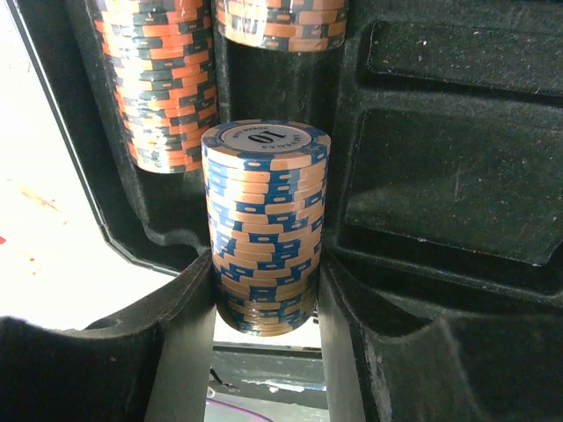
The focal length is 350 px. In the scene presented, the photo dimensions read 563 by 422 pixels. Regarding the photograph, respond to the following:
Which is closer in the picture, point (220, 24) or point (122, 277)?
point (220, 24)

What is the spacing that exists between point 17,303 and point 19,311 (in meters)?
0.039

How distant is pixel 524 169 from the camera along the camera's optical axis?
0.430 feet

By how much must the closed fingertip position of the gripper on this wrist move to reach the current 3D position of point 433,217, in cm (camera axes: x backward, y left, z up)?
(-0.7, -7.4, 1.8)

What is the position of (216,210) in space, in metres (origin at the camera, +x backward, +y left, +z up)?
(-0.106, 0.021, 0.001)

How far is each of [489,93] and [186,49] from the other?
0.101 meters

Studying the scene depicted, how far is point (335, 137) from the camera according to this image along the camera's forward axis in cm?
12.8

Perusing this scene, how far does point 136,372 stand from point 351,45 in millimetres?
104

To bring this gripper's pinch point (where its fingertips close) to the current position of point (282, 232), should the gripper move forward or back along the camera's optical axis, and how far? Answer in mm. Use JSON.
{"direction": "back", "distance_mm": 46}

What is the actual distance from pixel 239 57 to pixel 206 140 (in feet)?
0.131

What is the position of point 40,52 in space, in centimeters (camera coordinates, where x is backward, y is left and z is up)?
(-11.5, 8.2, 5.5)

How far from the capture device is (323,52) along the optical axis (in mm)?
121

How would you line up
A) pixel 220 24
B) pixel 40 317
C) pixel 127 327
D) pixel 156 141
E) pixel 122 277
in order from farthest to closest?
pixel 40 317, pixel 122 277, pixel 156 141, pixel 220 24, pixel 127 327

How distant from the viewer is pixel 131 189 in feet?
0.534

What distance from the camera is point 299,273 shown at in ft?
0.373

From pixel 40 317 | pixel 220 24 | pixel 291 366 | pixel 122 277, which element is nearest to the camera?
pixel 220 24

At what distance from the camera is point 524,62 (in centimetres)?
11.0

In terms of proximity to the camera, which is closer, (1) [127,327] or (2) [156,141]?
(1) [127,327]

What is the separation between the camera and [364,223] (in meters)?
0.168

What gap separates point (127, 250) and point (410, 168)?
0.141 m

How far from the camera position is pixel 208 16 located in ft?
0.366

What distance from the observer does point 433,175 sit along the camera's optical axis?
14.4cm

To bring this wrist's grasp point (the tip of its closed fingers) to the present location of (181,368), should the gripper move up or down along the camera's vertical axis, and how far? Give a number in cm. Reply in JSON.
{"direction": "down", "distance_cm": 2.1}

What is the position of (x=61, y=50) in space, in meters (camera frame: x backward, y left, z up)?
(-0.120, 0.079, 0.057)

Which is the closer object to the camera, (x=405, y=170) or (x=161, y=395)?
(x=161, y=395)

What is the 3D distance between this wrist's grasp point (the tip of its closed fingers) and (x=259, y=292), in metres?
0.037

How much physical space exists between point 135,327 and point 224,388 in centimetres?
49.7
